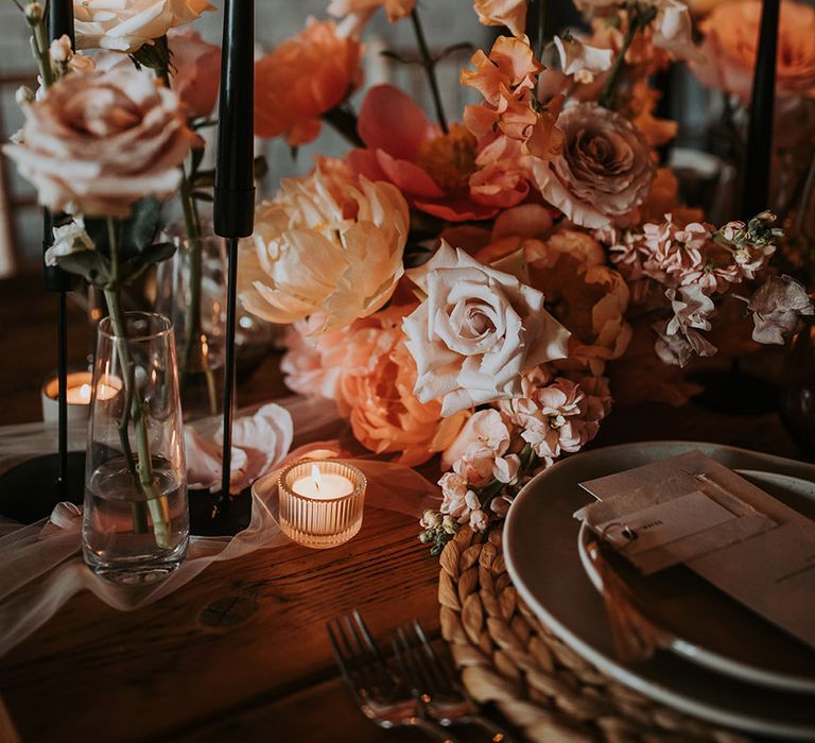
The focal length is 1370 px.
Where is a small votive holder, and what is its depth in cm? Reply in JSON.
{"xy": [321, 502], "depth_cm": 85.1}
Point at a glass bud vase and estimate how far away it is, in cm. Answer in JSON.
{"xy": [136, 452], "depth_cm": 80.3}
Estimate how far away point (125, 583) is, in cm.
81.9
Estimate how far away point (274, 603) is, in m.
0.815
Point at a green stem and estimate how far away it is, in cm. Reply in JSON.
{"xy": [137, 415], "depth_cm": 78.5}
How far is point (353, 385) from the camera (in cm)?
96.9
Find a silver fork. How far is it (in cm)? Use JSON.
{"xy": [376, 679], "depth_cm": 75.1}
